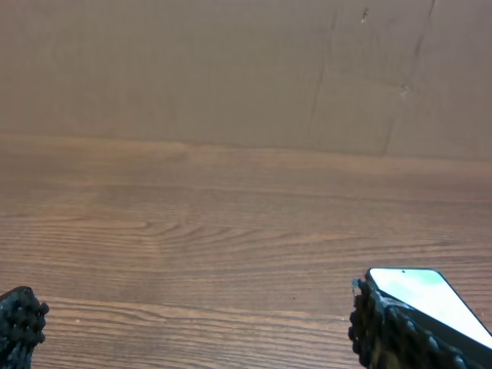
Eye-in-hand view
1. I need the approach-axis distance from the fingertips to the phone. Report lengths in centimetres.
17.6cm
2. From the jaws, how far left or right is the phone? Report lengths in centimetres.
21.4cm right
